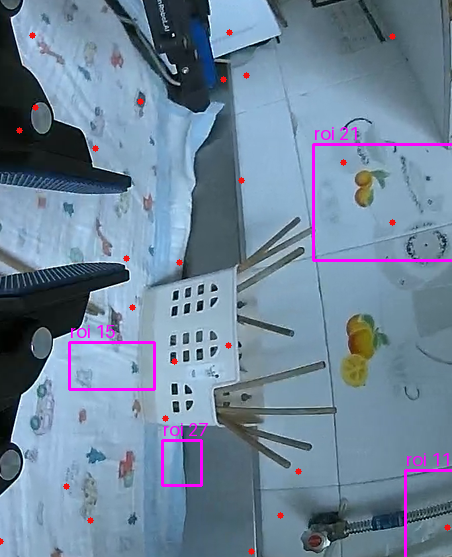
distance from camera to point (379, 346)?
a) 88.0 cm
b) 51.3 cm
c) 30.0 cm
b
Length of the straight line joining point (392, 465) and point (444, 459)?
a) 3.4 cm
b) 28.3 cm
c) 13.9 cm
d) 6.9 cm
d
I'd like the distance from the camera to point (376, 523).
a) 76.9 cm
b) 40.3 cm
b
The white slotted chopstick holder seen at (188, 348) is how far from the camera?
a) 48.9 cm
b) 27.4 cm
a
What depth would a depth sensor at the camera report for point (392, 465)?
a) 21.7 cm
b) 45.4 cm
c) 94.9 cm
b
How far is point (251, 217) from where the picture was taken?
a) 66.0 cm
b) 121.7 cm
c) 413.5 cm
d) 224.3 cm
a
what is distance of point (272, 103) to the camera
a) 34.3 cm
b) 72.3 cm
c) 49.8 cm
b
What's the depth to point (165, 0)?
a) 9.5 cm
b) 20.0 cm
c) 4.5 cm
b
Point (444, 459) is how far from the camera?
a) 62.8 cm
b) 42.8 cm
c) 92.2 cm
b
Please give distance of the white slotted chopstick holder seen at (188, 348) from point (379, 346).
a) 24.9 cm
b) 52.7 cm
a
